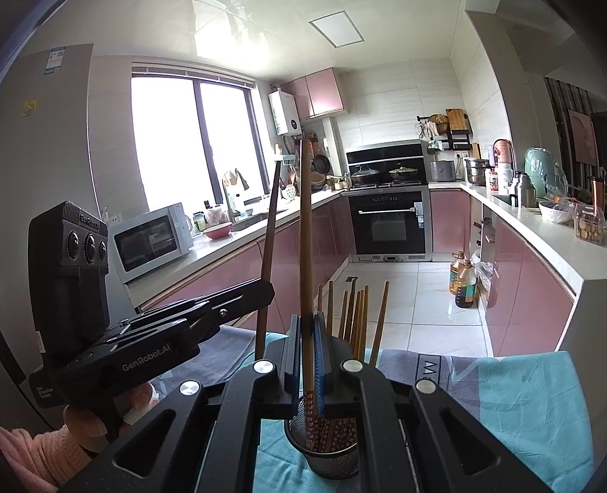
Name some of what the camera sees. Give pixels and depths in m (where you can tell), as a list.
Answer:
- black mesh holder (334,457)
- oven (390,224): 2.280 m
- microwave (149,239): 0.881 m
- pink sleeve (33,451)

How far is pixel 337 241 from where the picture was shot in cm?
237.0

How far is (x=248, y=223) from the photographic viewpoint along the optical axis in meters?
1.687

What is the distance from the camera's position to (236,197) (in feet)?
6.049

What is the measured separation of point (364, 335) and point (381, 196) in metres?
2.201

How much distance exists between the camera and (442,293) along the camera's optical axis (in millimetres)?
1654

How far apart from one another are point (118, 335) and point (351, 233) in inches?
98.11

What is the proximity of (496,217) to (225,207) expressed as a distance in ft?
5.808

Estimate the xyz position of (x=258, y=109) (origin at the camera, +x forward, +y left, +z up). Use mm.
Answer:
(2240, 480, 1502)

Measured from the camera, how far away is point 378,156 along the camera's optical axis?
2.453 m

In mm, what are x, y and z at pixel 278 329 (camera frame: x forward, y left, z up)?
(1404, 158, -516)

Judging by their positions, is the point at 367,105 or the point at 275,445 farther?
the point at 367,105

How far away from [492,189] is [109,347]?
6.318 ft

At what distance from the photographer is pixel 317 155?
2.813 meters

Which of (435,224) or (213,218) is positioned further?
(435,224)

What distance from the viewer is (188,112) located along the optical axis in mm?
1567

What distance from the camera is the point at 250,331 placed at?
0.488m

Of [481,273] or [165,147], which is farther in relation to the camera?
[165,147]
